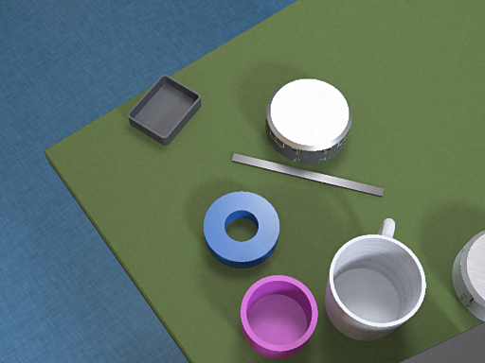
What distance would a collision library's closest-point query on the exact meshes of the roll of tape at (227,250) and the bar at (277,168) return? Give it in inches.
1.5 in
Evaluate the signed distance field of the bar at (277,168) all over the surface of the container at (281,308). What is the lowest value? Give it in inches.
4.6 in
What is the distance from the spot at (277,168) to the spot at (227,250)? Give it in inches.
4.1 in
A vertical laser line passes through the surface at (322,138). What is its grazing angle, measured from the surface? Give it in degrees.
88°
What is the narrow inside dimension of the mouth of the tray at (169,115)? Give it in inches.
1.8 in
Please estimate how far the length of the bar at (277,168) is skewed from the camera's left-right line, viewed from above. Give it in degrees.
15°
